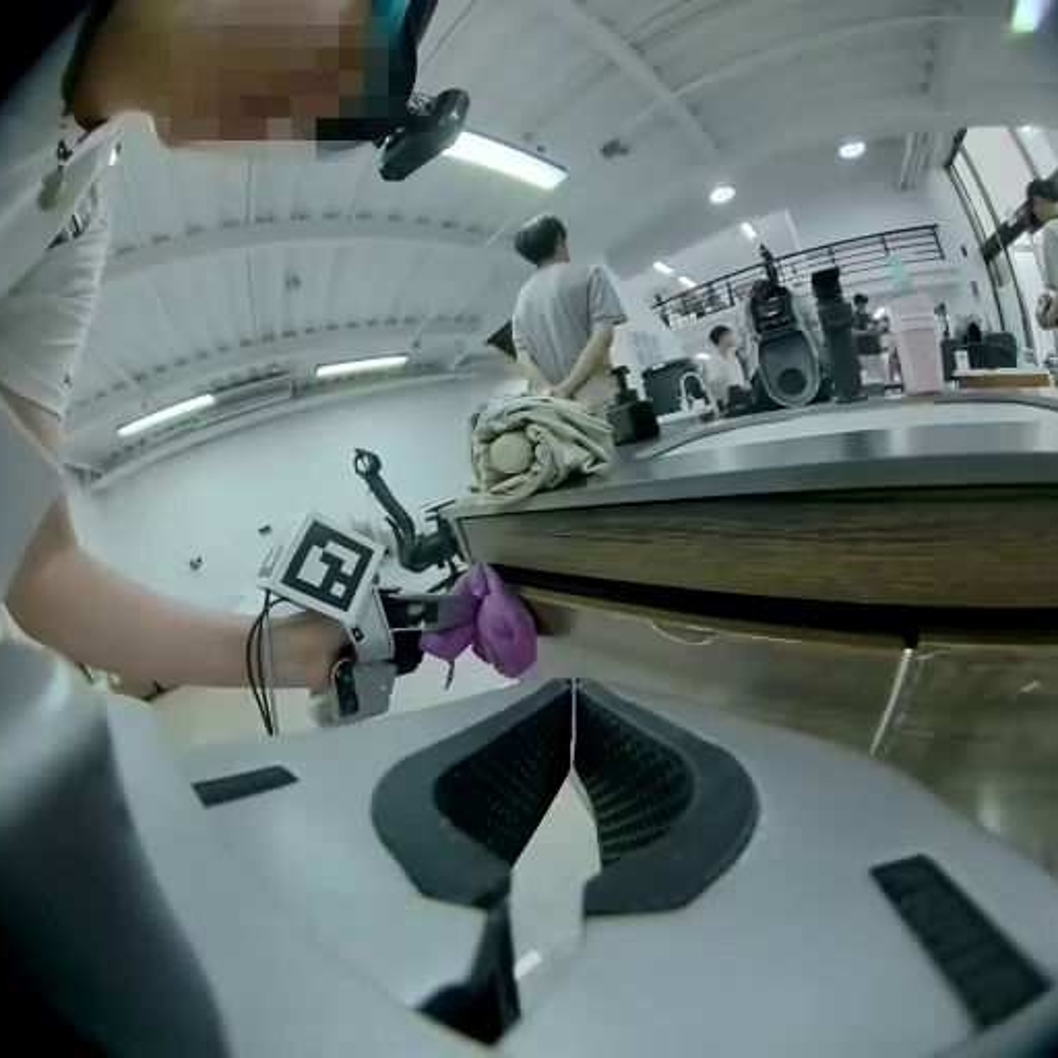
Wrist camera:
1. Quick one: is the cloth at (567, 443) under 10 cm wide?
yes
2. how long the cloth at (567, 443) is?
10.0 cm
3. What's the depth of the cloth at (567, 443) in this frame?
21.5 cm
